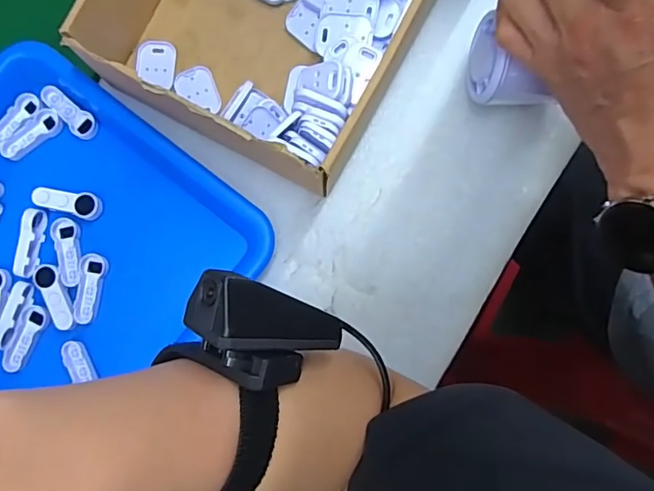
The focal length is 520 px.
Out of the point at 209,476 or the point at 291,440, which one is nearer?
the point at 209,476

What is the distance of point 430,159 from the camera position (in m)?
0.388

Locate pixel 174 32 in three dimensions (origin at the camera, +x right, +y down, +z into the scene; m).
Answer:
(-0.118, -0.162, 0.398)

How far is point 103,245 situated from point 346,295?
0.607 feet

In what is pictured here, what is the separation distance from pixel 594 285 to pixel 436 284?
21.5 centimetres

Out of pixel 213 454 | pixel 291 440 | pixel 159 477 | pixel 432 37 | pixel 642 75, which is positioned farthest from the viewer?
pixel 432 37

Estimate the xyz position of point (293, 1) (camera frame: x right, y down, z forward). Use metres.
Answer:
(-0.027, -0.181, 0.400)

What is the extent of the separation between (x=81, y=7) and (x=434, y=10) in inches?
9.82

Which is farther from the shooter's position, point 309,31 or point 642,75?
point 309,31

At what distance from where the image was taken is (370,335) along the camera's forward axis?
371 millimetres

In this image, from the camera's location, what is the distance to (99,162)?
1.268ft

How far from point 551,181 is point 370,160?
12.8 cm

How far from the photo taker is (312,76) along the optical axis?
373mm

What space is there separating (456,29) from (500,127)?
81 millimetres

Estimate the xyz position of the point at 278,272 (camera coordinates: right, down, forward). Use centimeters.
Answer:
(-3.7, 2.1, 37.9)

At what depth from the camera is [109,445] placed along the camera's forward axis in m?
0.157

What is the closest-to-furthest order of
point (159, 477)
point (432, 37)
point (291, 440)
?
1. point (159, 477)
2. point (291, 440)
3. point (432, 37)

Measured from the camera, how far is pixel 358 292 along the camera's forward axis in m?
0.375

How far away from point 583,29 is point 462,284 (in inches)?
6.64

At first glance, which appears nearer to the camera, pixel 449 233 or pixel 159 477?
pixel 159 477

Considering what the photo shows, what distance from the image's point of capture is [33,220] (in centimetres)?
36.5

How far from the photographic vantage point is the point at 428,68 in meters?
0.400

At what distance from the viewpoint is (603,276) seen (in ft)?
1.606
